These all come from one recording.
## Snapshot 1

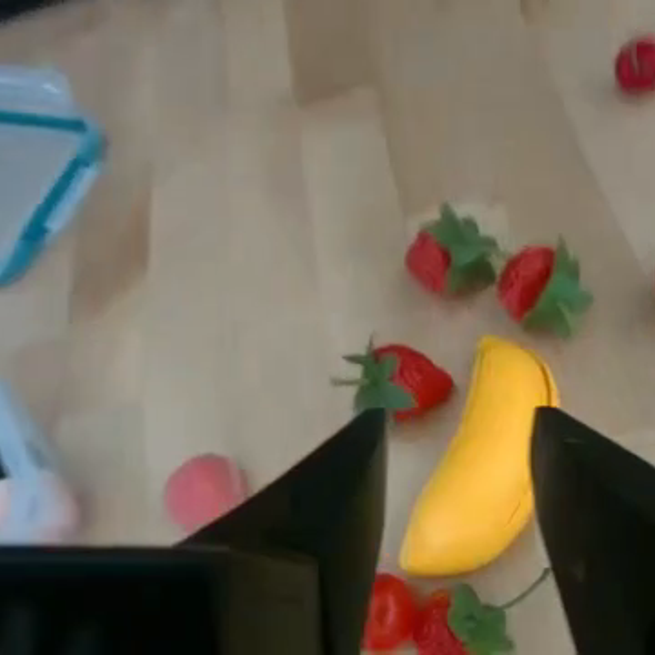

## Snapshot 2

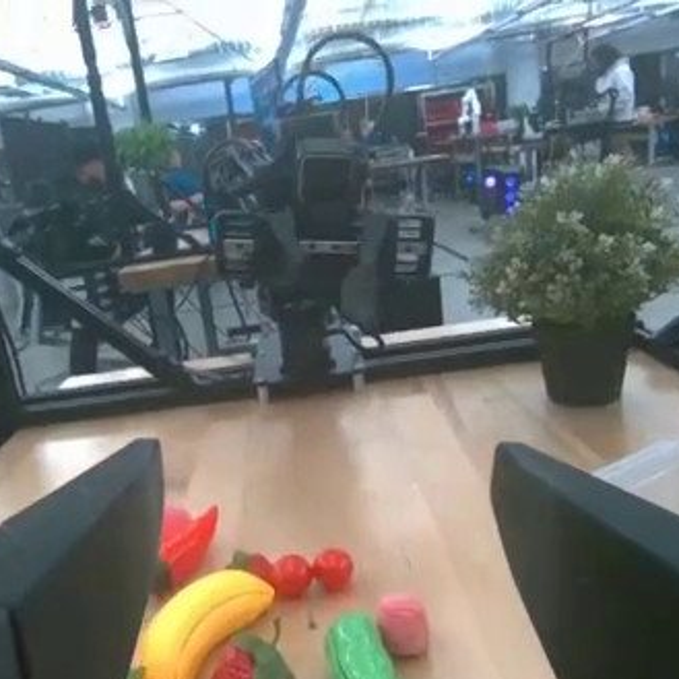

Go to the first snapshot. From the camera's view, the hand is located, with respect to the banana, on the left.
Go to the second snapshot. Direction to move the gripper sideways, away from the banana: right.
